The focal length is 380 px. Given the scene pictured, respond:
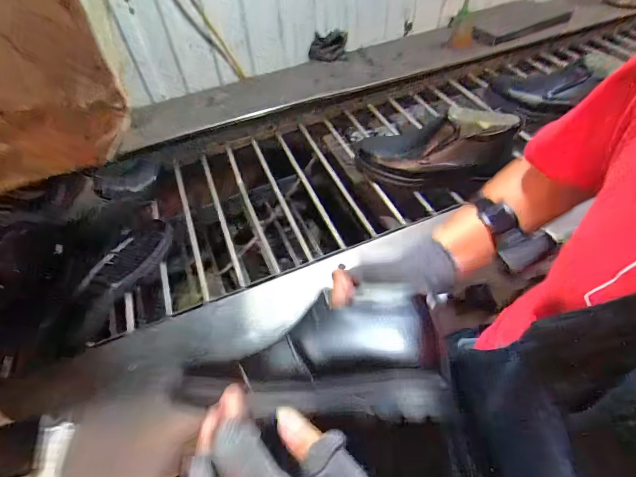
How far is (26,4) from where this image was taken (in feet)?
0.849

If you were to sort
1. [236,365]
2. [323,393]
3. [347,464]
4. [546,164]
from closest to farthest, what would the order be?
[347,464], [323,393], [546,164], [236,365]

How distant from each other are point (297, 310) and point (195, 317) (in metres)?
0.159

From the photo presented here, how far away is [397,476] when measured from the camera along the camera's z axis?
41.2 cm

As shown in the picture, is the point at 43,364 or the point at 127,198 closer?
the point at 43,364

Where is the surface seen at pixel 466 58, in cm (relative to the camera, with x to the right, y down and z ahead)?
(40.6, -49.2, 102.5)

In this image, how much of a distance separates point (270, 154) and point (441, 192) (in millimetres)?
444

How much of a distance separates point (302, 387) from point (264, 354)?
2.15 inches

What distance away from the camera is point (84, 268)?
2.226ft

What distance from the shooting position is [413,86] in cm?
100.2

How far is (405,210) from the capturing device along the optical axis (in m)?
0.808

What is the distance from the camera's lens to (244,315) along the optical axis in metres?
0.590

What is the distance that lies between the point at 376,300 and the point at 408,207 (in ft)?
1.448

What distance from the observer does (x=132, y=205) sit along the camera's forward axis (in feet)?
2.445

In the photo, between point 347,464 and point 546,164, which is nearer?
point 347,464

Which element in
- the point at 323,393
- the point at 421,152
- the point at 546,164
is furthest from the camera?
the point at 421,152

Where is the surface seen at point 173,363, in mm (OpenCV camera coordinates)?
(-208, 181, 542)

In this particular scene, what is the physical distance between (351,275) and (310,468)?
21.0cm

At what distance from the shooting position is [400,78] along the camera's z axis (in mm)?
988

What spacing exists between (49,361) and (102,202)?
292 mm

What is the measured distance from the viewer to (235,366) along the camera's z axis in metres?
0.538

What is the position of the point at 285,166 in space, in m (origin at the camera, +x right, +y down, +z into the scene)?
(-0.086, -0.192, 1.002)

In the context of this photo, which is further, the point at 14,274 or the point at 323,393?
the point at 14,274
